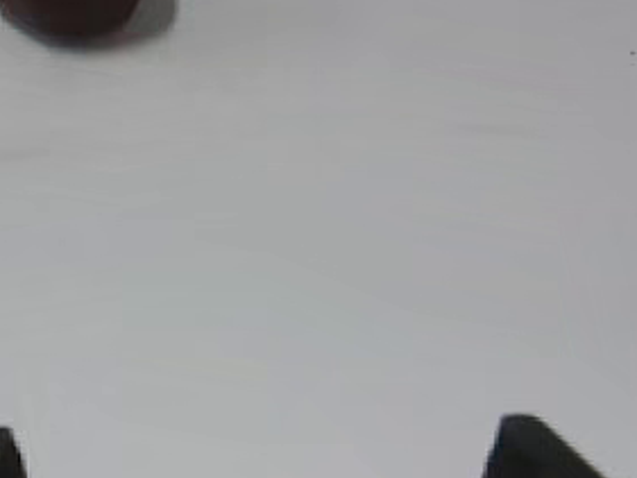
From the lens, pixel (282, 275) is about 39.7 centimetres away.
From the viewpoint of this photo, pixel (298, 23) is 49.5 centimetres away.
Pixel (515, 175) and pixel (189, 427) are 16.5 centimetres apart.
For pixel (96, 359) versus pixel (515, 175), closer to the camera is pixel (96, 359).
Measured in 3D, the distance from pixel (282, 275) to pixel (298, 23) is 14.6 centimetres.
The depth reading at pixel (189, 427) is 35.5 centimetres.
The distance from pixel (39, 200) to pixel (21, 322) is 5.8 centimetres.
